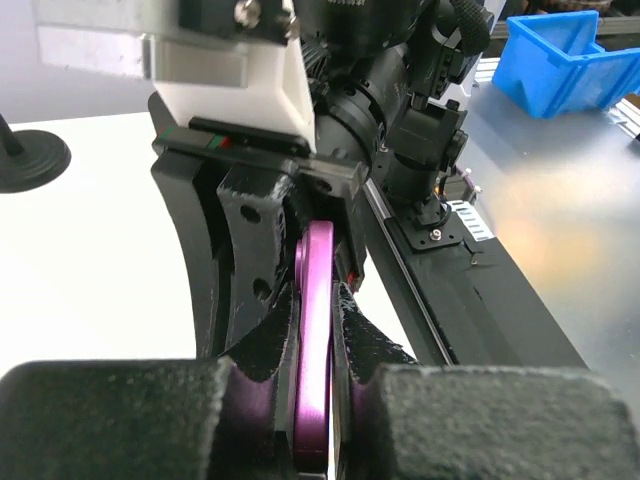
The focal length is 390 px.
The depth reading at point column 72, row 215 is 0.47 meters.
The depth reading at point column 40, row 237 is 0.44 meters.
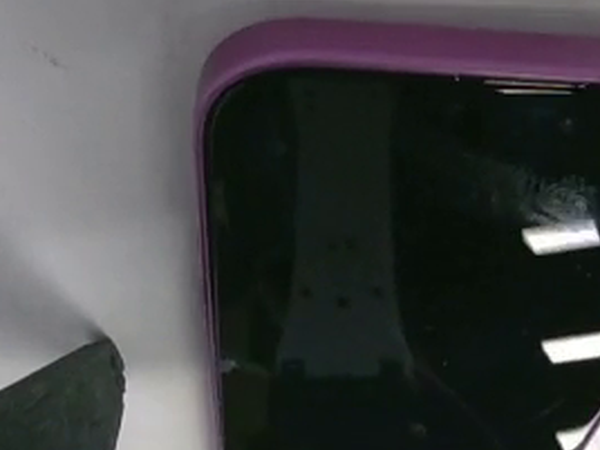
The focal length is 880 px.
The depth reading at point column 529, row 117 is 0.10 meters.
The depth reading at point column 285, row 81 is 0.10 meters.
